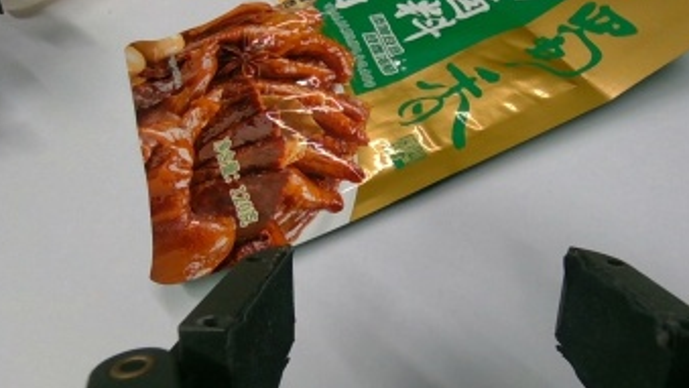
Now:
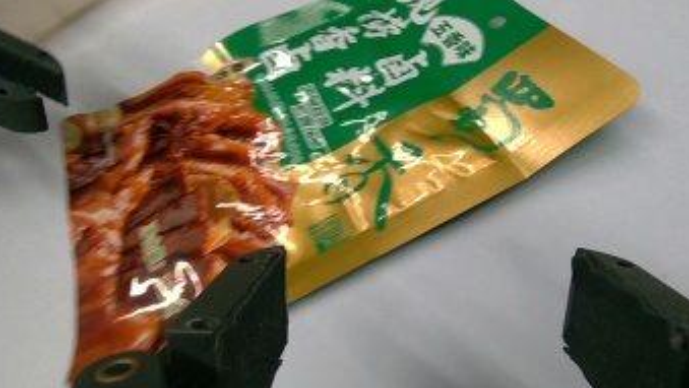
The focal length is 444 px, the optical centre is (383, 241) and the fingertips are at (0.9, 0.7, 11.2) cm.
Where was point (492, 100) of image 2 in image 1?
[570, 30]
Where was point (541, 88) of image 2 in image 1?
[623, 16]
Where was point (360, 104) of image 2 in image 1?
[431, 34]
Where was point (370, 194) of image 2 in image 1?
[447, 115]
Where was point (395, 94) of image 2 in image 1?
[467, 26]
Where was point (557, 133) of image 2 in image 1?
[641, 58]
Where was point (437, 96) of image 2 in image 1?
[511, 27]
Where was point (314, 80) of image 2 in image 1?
[383, 10]
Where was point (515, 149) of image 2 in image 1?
[596, 74]
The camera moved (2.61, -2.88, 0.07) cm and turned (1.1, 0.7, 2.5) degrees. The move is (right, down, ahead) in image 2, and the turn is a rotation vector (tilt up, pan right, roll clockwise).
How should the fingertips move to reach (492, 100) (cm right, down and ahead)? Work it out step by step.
Match in image 1: (570, 30)
Lens distortion: small
With the camera's turn undone = (570, 30) rotated by (-1.1, -0.7, -2.5) degrees = (553, 34)
Shift in y = 34 - 100 = -66 px
Pixels from centre = 34 - 241 = -207 px
Depth = (focal length * move down - pixels from centre * move ahead) / shift = (444 * (-2.88) - (-207) * 0.07) / (-66) = (-1278.72 - (-14.49)) / (-66) = -1264.23 / (-66) = 19.2 cm
Right of the camera = (x - centre x) * depth / focal length = (492 - 383) * 19.2 / 444 = 4.7 cm
Down from the camera = (y - centre y) * depth / focal length = (100 - 241) * 19.2 / 444 = -6.1 cm
From the fingertips = (right, down, depth) - fingertips = (4.7, -6.1, 19.2) - (0.9, 0.7, 11.2) = (3.8, -6.8, 8.0) cm
Would the fingertips close on that exact spot? no
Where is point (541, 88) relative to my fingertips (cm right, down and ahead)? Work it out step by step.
Match in image 1: (623, 16)
Lens distortion: small
With the camera's turn undone = (623, 16) rotated by (-1.1, -0.7, -2.5) degrees = (604, 18)
Shift in y = 18 - 88 = -70 px
Pixels from centre = 18 - 241 = -223 px
Depth = (focal length * move down - pixels from centre * move ahead) / shift = (444 * (-2.88) - (-223) * 0.07) / (-70) = (-1278.72 - (-15.61)) / (-70) = -1263.11 / (-70) = 18.0 cm
Right of the camera = (x - centre x) * depth / focal length = (541 - 383) * 18.0 / 444 = 6.4 cm
Down from the camera = (y - centre y) * depth / focal length = (88 - 241) * 18.0 / 444 = -6.2 cm
From the fingertips = (right, down, depth) - fingertips = (6.4, -6.2, 18.0) - (0.9, 0.7, 11.2) = (5.5, -6.9, 6.8) cm
Would the fingertips close on that exact spot? no
